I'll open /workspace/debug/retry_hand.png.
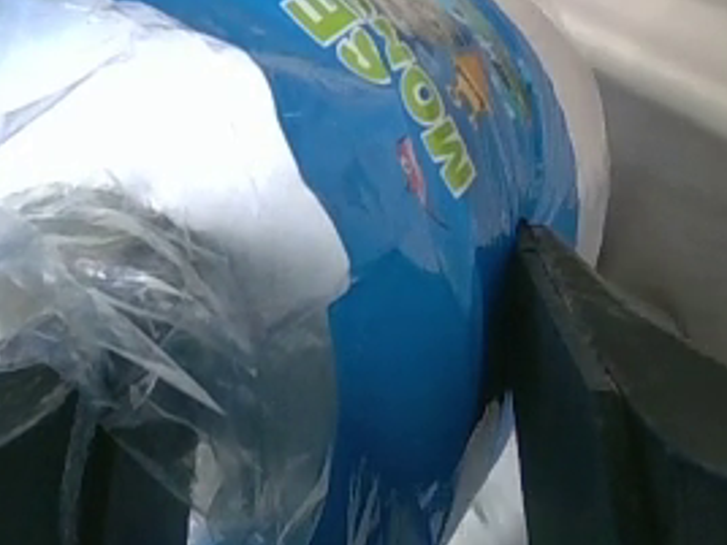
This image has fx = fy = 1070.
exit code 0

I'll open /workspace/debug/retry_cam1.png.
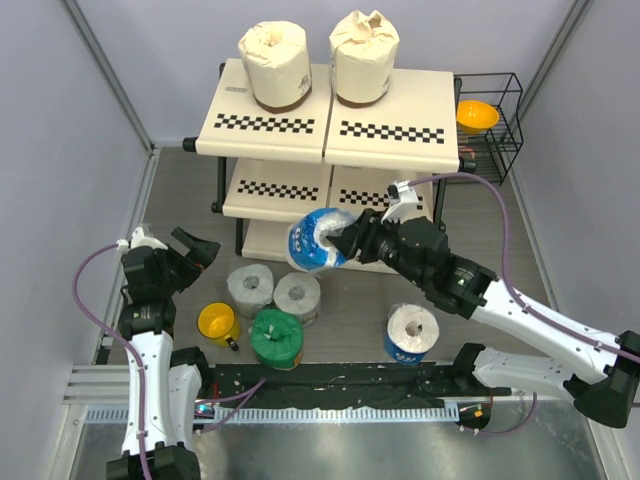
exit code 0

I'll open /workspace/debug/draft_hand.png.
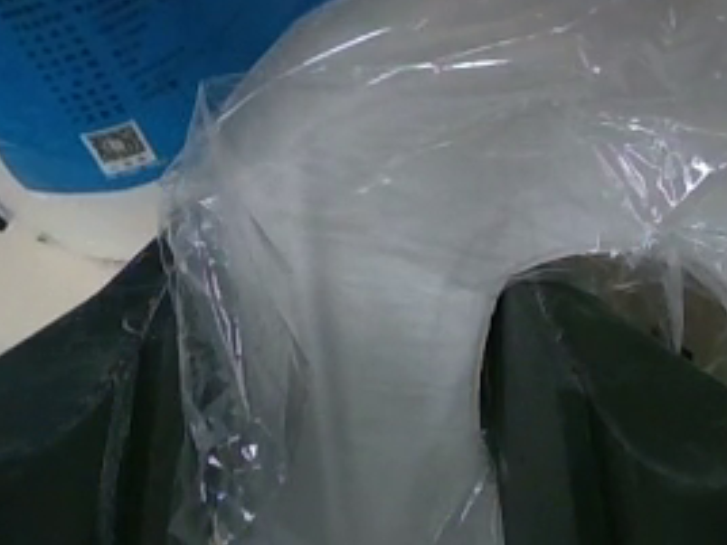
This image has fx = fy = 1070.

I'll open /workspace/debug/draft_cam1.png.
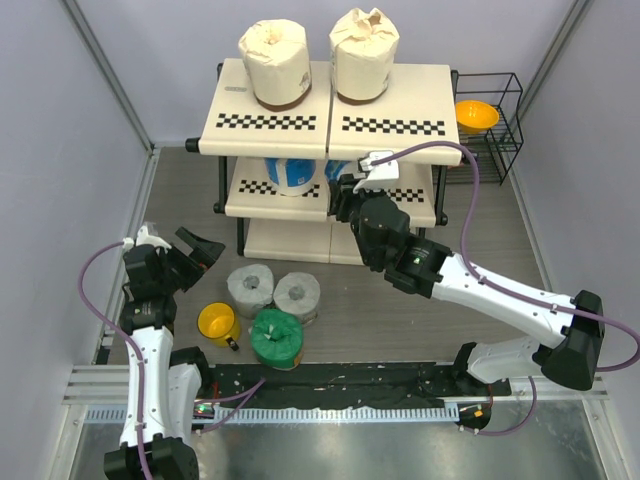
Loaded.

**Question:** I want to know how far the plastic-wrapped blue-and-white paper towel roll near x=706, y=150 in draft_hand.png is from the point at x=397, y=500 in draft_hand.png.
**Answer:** 5.6 cm

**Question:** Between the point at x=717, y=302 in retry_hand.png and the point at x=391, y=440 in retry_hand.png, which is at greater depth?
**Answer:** The point at x=717, y=302 in retry_hand.png

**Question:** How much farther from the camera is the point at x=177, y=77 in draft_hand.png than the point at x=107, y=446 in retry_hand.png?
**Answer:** 14.2 cm

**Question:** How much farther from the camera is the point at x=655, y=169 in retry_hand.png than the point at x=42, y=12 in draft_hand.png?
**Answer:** 21.4 cm

